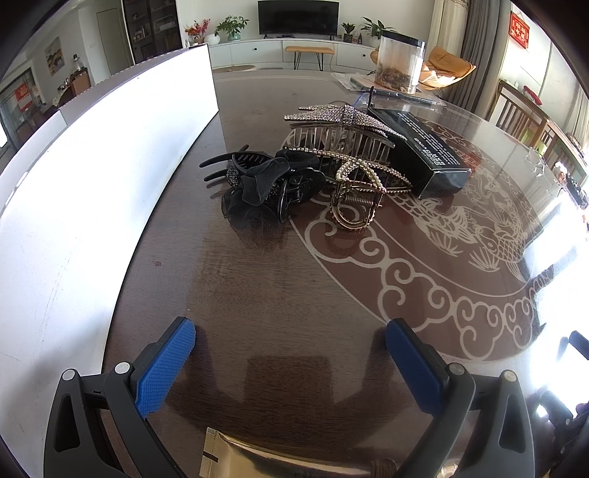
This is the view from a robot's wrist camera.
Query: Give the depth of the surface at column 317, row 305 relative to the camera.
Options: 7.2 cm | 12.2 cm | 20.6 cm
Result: 12.2 cm
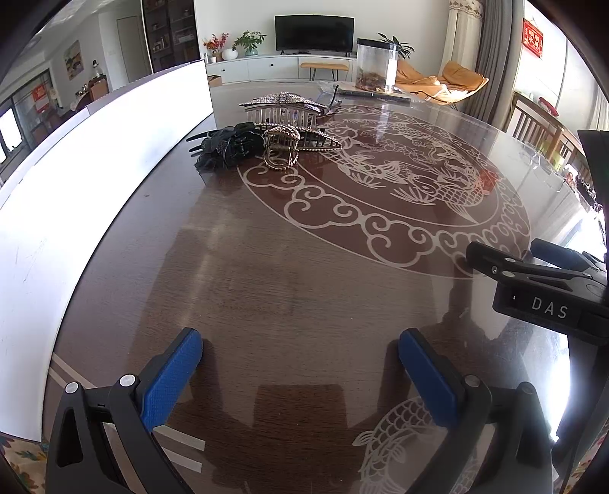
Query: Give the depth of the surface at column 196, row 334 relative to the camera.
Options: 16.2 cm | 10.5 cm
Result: 10.5 cm
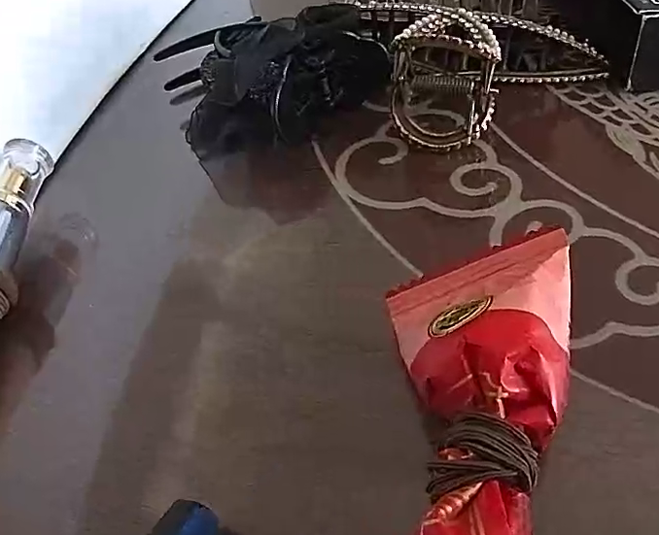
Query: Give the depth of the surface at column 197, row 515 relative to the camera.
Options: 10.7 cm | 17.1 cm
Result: 10.7 cm
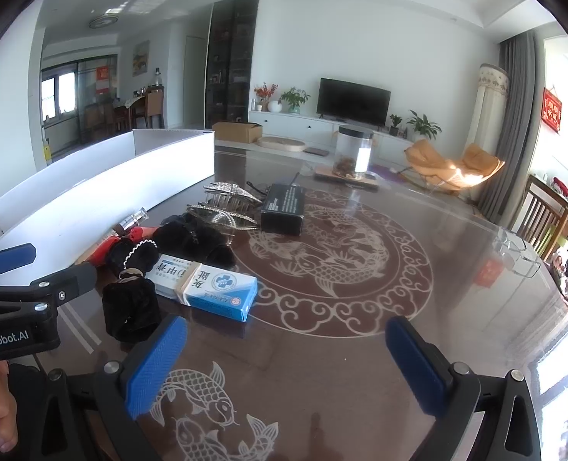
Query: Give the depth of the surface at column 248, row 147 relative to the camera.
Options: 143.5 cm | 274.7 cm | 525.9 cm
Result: 274.7 cm
